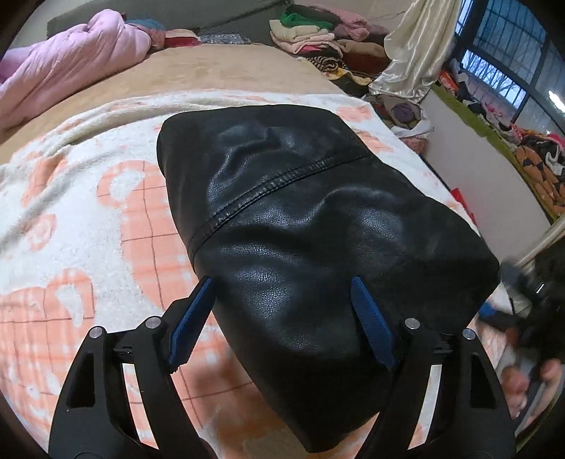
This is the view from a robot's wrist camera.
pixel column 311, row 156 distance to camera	15.1 cm
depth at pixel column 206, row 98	38.6 cm
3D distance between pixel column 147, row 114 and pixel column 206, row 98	13.1 cm
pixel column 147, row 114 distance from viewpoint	31.8 cm
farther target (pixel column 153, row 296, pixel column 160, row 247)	Pixel column 160, row 247
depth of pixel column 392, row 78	123.9 cm
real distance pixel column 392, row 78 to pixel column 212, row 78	144.8 cm
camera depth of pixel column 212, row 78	52.4 cm
